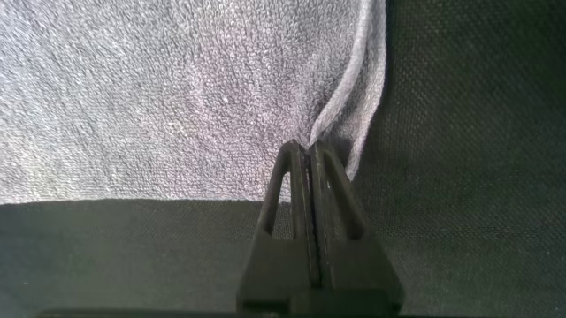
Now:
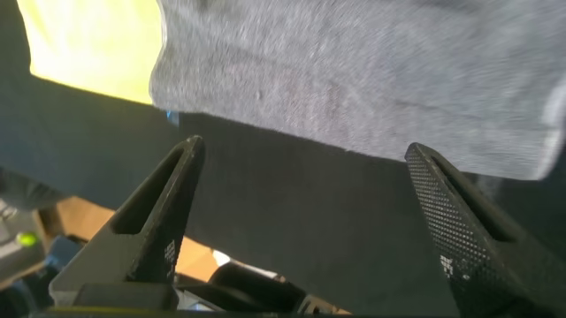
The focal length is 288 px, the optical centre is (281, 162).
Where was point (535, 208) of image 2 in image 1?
[366, 197]
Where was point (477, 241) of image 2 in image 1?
on the gripper
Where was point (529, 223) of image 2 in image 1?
[367, 217]
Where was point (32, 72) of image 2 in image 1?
out of view
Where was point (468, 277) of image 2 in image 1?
on the gripper
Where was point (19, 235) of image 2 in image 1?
out of view
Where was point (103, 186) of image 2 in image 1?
out of view
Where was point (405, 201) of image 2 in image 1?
[222, 229]
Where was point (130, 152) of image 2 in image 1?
out of view
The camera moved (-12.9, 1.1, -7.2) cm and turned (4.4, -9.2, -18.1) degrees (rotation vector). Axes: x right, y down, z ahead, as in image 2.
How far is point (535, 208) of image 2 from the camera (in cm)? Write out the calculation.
Same point in image 1: (366, 197)
Lens distortion: small
Corrected for the turn = (366, 197) rotated by (-4.4, 9.2, 18.1) degrees = (400, 257)
Parallax in x = 400 - 535 = -135 px
Pixels from centre = 400 - 281 = 119 px
Depth = (focal length * move right - pixels from centre * move ahead) / parallax = (288 * (-12.9) - 119 * (-7.2)) / (-135) = (-3715.2 - (-856.8)) / (-135) = -2858.4 / (-135) = 21.2 cm
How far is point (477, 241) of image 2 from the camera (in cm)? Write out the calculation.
Same point in image 1: it moves with the camera, so can't triangulate
Estimated depth ≈ 8.1 cm
